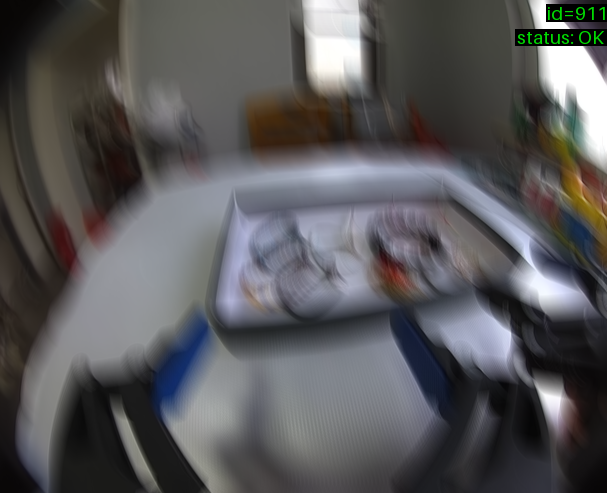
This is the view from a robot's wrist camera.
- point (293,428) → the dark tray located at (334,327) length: 3 inches
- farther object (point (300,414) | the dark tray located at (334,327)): the dark tray located at (334,327)
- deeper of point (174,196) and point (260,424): point (174,196)
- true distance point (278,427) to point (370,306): 4 inches
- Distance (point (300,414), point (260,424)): 1 inch
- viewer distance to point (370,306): 6 inches
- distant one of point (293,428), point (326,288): point (326,288)
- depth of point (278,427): 4 inches
